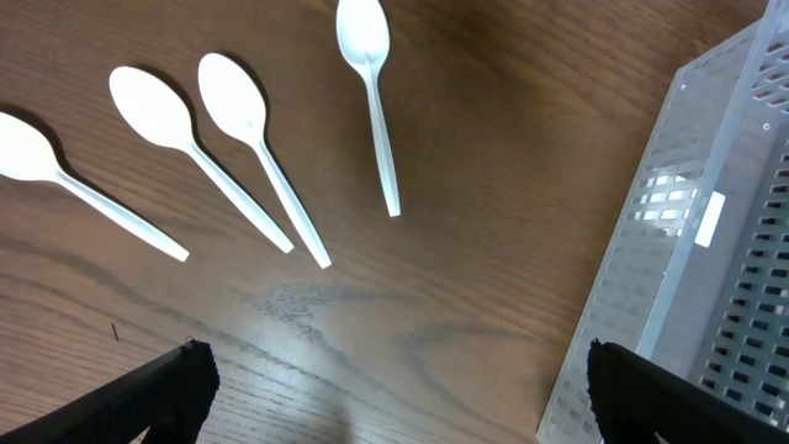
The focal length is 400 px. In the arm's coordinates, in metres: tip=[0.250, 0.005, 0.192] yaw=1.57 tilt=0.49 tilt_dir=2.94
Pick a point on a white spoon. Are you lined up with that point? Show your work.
White spoon: pixel (228, 90)
Going straight down, the gripper lands at: (366, 274)
Offset right in the image: about -0.099 m
Offset up in the image: about 0.131 m
Image right, in the arm's axes = (cos(yaw), sin(yaw)) = (cos(1.57), sin(1.57)) = (0.001, 1.000)
Image up, in the arm's axes = (-sin(yaw), cos(yaw)) = (-1.000, 0.001)
Move = offset right * image right + offset up * image up = -0.099 * (0.001, 1.000) + 0.131 * (-1.000, 0.001) = (-0.131, -0.099) m
Goal = tip + move = (0.250, 0.005) + (-0.131, -0.099) = (0.119, -0.094) m
Length of the move = sqrt((-0.131)^2 + (-0.099)^2) = 0.164 m
Lined up (within 0.02 m)? 0.164 >= 0.02, so no
